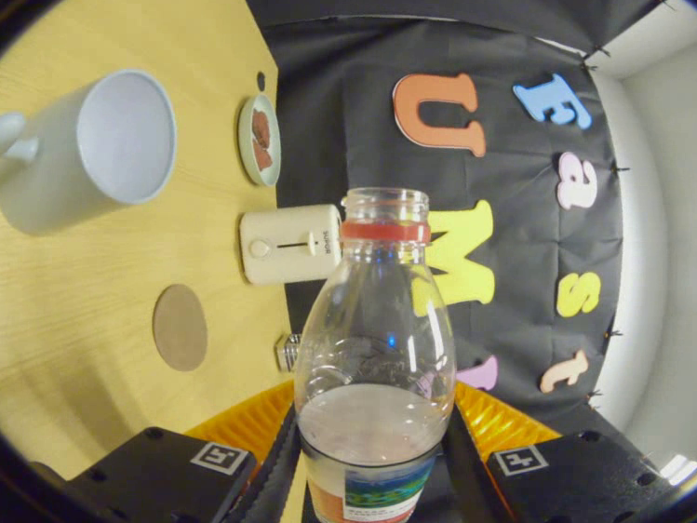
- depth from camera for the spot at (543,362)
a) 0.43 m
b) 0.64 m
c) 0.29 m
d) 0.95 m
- d
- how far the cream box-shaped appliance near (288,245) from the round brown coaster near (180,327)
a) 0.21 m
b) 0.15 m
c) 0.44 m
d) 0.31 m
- a
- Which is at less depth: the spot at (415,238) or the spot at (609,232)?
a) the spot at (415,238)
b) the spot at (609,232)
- a
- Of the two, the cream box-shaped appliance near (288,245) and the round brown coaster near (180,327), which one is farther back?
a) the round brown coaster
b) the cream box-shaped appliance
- b
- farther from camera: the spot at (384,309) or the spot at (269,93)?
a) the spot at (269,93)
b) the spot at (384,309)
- a
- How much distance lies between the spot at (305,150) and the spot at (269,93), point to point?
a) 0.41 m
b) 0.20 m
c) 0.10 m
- b
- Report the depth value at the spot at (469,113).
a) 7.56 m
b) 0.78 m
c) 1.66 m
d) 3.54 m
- b
